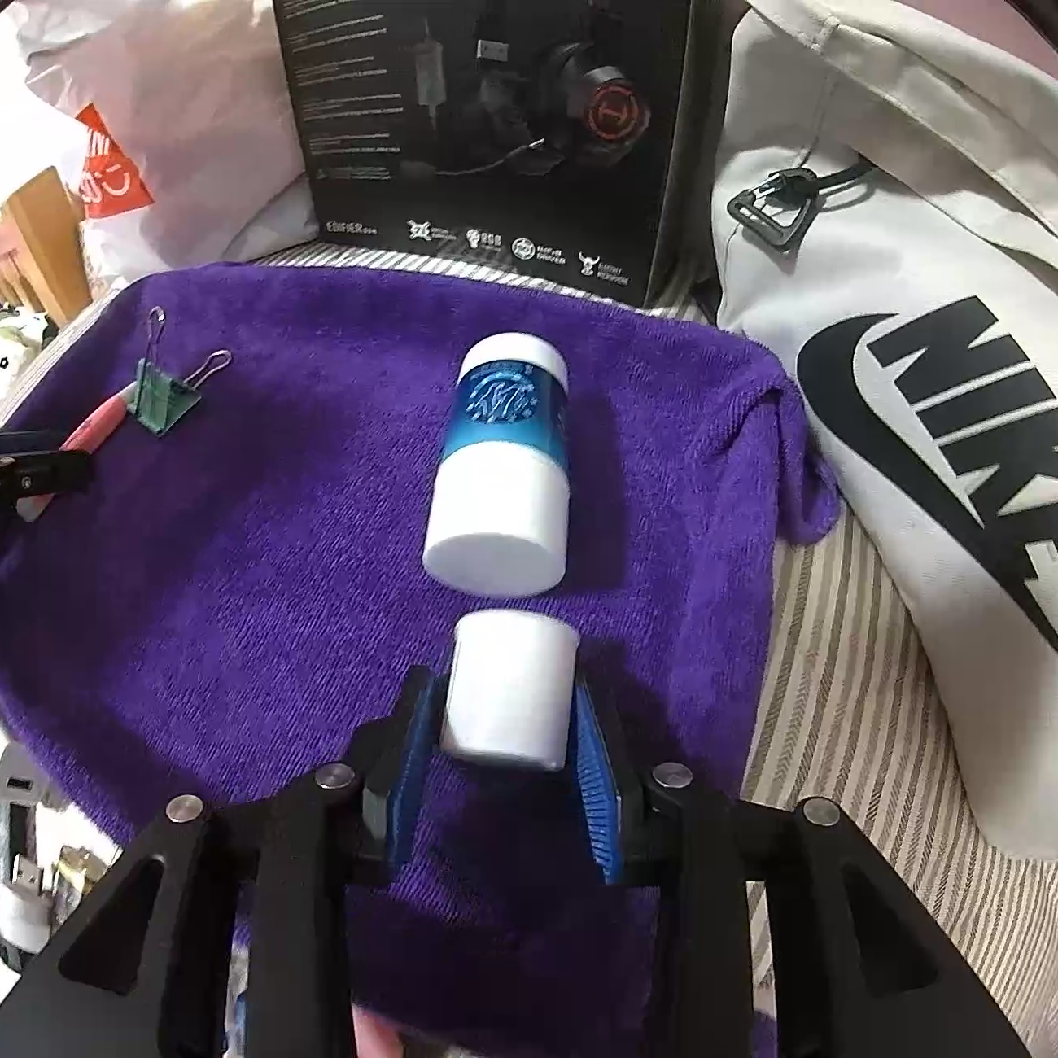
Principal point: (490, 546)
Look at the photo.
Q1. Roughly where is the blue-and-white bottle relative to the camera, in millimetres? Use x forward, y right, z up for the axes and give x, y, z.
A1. [120, 1, 22]

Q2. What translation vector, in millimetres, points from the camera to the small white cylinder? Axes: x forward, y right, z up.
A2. [103, 1, -29]

